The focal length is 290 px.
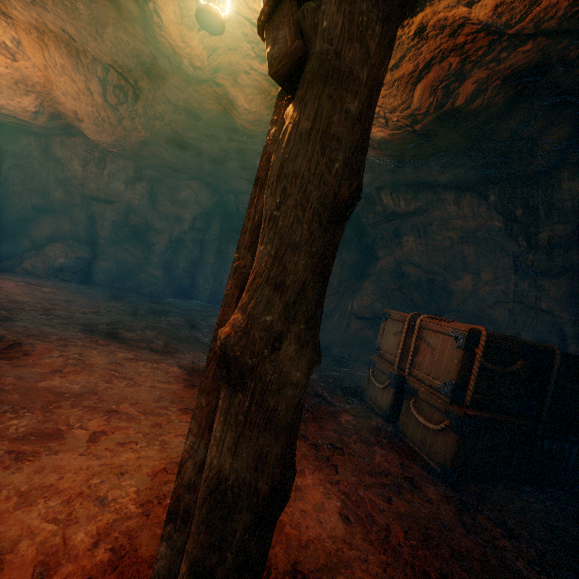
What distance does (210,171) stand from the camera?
10.4 metres

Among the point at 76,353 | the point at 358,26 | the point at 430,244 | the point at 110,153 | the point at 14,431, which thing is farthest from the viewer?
the point at 110,153

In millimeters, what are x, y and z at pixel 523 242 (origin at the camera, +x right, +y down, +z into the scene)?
(5090, -1014, 6301)

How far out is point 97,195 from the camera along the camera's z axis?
35.5 ft

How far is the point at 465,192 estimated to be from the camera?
7.07 m

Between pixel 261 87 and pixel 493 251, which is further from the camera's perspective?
pixel 493 251

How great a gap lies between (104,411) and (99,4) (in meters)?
5.91

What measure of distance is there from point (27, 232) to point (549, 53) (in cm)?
1451

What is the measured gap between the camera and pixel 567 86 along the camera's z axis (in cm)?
387

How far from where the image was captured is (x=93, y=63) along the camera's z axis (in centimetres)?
611

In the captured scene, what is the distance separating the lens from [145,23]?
4422 mm

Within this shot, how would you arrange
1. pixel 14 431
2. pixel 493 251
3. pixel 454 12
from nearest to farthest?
pixel 14 431 < pixel 454 12 < pixel 493 251

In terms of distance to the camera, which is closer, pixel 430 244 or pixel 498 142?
pixel 498 142

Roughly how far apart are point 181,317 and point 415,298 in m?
7.10

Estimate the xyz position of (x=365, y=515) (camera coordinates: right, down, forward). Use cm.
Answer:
(62, 184, 236)

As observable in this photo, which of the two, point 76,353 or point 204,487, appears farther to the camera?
point 76,353

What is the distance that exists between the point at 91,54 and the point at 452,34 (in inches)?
264

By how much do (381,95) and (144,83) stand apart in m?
5.23

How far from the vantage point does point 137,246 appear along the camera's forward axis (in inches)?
490

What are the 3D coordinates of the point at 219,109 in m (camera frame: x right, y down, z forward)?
(-1.41, -3.62, 5.83)

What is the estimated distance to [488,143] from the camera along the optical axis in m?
5.28

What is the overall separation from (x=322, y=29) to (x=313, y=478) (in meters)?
3.17

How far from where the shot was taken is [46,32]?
5695 mm
